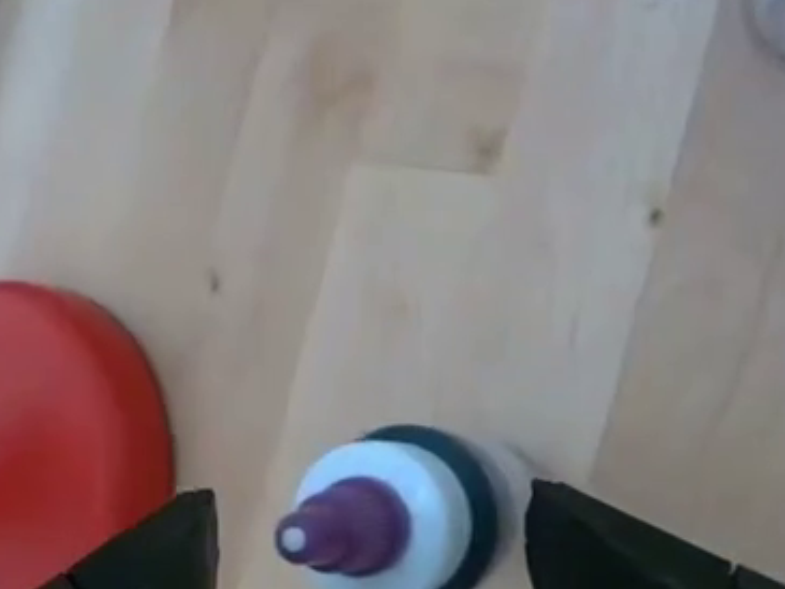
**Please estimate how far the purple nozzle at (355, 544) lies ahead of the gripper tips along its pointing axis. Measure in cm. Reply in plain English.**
The approach depth from the fingertips to the purple nozzle at (355, 544) is about 1.3 centimetres.

